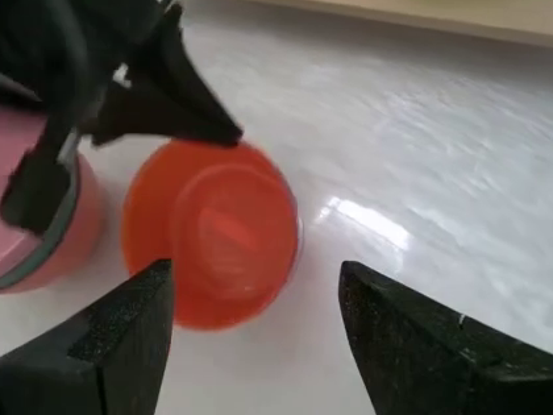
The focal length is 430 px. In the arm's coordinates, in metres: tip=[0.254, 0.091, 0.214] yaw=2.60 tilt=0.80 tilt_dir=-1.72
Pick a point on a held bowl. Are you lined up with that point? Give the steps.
Held bowl: at (213, 233)
Where the gripper would land if lowered straight down: (348, 334)
Gap right in the image ~ -0.088 m
Gap up in the image ~ 0.072 m
Image right, in the arm's axes = (cos(yaw), sin(yaw)) = (cos(2.60), sin(2.60)) = (-0.857, 0.516)
Image up, in the arm's axes = (-sin(yaw), cos(yaw)) = (-0.516, -0.857)
Move = gap right * image right + gap up * image up = -0.088 * (-0.857, 0.516) + 0.072 * (-0.516, -0.857) = (0.038, -0.107) m
Goal = tip + move = (0.254, 0.091) + (0.038, -0.107) = (0.292, -0.016) m
Length of the move = sqrt(0.038**2 + (-0.107)**2) = 0.114 m
Lined up (within 0.02 m)? 0.114 >= 0.02, so no
